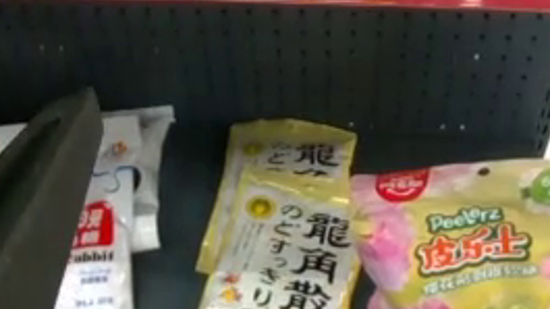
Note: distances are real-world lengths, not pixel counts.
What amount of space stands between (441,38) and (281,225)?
24.1 centimetres

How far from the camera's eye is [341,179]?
0.677 m

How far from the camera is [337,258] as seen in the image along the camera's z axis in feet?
2.013

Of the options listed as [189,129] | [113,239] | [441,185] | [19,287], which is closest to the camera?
[19,287]

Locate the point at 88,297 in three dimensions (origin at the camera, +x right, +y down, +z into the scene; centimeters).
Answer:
(-15.9, 12.4, 59.9)

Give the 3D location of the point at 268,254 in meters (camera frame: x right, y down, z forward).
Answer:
(-0.003, 0.090, 0.615)

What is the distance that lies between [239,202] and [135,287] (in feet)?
0.399

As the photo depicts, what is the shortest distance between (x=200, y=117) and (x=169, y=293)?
214 millimetres

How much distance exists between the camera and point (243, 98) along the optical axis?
2.398 ft

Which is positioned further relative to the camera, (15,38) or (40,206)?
(15,38)

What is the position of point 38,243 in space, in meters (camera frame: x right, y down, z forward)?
(-0.034, 0.013, 0.101)

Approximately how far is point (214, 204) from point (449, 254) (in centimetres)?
27.3

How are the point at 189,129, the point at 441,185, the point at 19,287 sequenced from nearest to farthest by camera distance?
the point at 19,287 < the point at 441,185 < the point at 189,129

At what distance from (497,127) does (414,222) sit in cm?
31.1

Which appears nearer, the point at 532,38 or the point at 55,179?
the point at 55,179

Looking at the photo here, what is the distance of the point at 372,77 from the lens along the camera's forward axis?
70.0cm

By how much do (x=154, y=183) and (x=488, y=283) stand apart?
34.7 cm

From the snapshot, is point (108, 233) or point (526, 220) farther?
point (108, 233)

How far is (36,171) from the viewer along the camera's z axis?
0.343ft

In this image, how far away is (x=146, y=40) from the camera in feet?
2.249

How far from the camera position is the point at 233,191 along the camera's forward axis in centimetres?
67.4

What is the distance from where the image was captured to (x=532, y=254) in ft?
1.574

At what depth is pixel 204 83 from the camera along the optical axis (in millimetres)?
722
